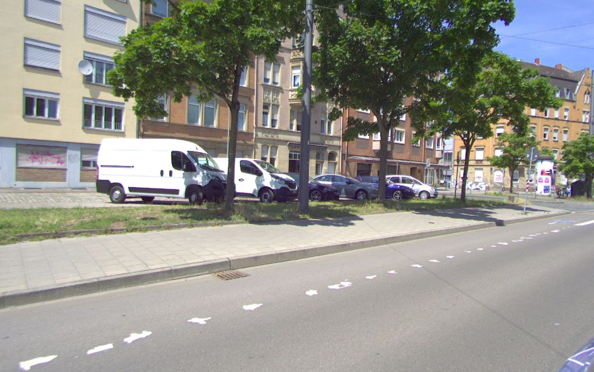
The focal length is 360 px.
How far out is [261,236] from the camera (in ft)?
26.0

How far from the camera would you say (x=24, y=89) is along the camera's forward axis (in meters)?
20.0

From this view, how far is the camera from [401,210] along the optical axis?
14.2m

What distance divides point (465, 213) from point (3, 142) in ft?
77.9

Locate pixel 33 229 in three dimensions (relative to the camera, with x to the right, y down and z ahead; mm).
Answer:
(-5065, 801, 6840)

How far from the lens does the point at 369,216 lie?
39.8 ft

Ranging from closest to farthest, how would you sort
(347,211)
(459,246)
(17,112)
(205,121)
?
(459,246) < (347,211) < (17,112) < (205,121)

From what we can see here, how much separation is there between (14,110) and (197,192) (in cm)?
1461

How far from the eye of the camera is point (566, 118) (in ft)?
197

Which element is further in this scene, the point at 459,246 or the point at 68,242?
the point at 459,246

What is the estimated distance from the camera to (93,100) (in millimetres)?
22318

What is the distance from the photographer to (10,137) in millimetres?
19678

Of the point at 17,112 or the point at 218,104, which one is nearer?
the point at 17,112

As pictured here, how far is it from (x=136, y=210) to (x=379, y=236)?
6949mm

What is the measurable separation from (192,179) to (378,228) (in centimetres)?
692

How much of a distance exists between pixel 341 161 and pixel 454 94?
1991 centimetres

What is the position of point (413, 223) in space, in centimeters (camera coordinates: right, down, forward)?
(355, 111, 1107)

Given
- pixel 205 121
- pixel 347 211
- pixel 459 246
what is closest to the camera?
pixel 459 246

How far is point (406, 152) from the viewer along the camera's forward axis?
4317 cm

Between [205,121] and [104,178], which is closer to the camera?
[104,178]

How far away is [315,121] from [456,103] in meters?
20.1

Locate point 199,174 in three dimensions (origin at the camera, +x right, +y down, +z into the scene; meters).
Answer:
(-3.54, -0.38, 12.98)

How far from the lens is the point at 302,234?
8396 mm
